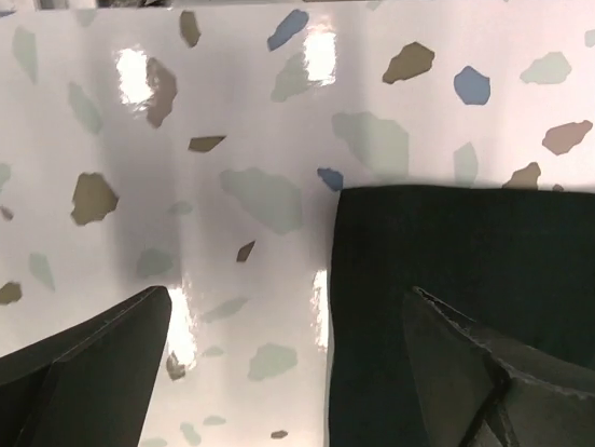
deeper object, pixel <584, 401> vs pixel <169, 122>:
Pixel <169, 122>
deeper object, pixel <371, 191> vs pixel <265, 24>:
Pixel <371, 191>
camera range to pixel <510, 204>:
16.7 cm
